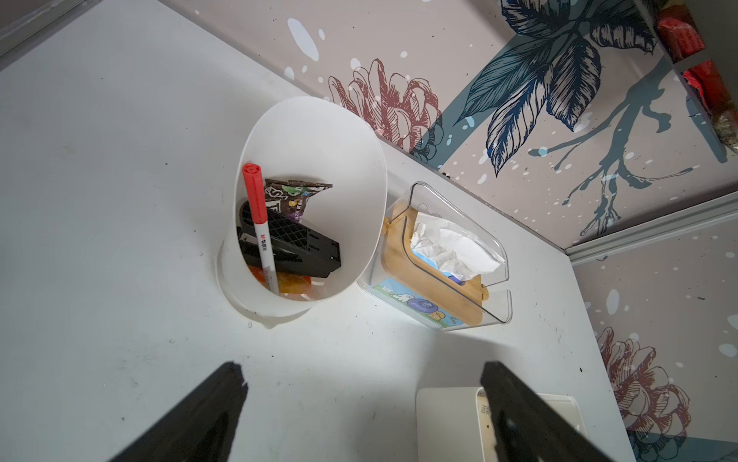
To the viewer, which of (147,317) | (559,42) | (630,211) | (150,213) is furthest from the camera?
(630,211)

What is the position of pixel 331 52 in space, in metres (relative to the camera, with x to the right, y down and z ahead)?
(-0.055, -0.273, 0.436)

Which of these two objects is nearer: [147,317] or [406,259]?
[147,317]

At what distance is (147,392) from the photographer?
20.6 cm

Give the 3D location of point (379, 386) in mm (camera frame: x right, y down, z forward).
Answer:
(18, 180, 310)

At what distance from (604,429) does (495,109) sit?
646 mm

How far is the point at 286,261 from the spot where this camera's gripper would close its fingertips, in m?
0.169

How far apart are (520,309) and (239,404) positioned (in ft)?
1.912

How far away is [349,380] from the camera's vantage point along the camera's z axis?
294 mm

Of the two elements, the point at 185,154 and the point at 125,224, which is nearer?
the point at 125,224

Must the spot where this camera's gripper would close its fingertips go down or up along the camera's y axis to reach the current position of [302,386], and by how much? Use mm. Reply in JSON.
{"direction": "down", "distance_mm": 104}

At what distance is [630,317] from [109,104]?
1110mm

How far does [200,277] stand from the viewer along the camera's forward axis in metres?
0.256

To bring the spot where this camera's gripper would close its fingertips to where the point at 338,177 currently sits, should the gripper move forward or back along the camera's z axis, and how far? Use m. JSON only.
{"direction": "forward", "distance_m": 0.139}

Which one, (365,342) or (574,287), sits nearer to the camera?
(365,342)

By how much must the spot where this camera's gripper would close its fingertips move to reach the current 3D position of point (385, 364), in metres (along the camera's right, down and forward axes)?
(0.026, 0.112, 0.230)

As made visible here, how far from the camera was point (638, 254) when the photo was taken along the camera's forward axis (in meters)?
0.708

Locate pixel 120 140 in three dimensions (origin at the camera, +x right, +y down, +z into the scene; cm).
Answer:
(-25.1, -8.2, 26.6)

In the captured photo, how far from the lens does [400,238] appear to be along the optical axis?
0.329 meters

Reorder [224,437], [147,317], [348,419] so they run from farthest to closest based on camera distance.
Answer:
1. [348,419]
2. [147,317]
3. [224,437]

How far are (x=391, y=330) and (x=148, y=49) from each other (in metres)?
0.457

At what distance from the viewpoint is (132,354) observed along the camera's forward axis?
211mm

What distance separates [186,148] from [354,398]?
1.075ft

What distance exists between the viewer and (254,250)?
0.795 ft

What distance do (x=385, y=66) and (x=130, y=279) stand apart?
0.450 m

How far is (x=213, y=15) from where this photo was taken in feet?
1.317

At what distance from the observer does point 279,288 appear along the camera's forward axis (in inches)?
9.80
